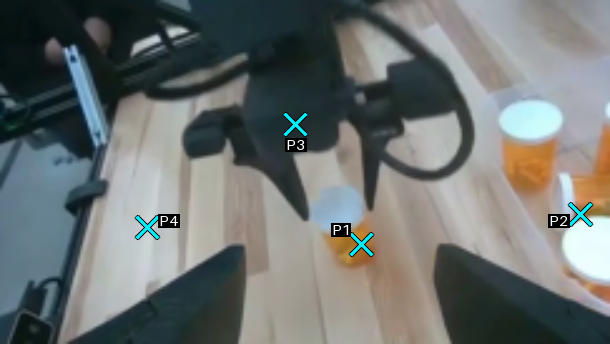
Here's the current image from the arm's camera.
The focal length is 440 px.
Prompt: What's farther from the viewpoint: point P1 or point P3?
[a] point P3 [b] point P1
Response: b

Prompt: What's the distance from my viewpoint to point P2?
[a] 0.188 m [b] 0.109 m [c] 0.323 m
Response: c

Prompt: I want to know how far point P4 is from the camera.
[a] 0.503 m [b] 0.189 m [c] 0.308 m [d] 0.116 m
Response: a

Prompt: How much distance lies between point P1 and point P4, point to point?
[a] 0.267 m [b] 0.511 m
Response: a

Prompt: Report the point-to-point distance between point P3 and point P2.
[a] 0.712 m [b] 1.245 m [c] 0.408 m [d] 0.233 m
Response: d

